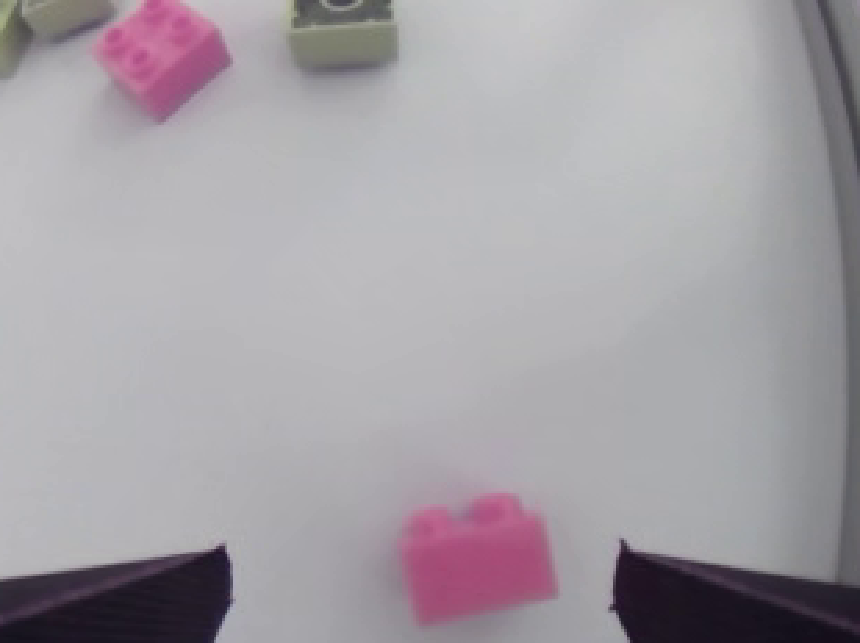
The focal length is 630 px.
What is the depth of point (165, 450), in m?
0.16
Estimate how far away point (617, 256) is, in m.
0.17
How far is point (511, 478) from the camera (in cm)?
16.4
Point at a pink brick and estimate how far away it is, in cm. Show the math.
Position in the image: (481, 555)
Edge pixels: (407, 570), (548, 541)
Span in pixels = √((548 − 407)² + (570 − 541)²) = 144 px
Real span ≈ 3.1 cm
Distance from the camera = focal length × real span / span in pixels = 630 × 3.1 / 144 = 13.6 cm
